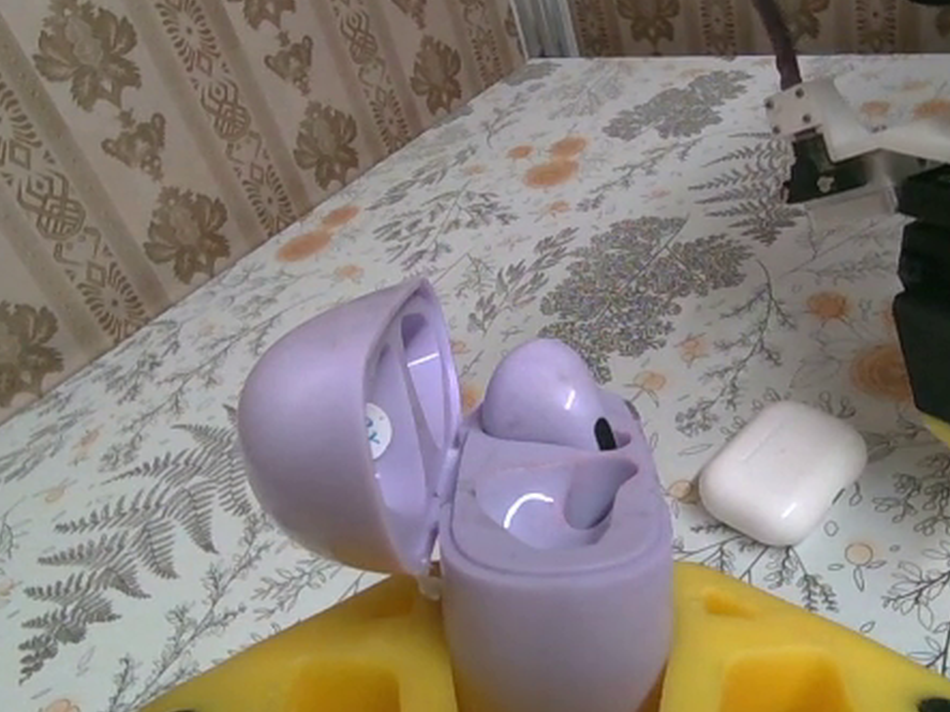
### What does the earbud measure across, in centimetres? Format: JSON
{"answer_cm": 1.2}

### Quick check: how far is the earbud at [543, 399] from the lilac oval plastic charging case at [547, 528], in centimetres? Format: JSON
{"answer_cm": 1.7}

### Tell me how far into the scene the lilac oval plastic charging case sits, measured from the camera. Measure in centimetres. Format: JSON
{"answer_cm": 7.7}

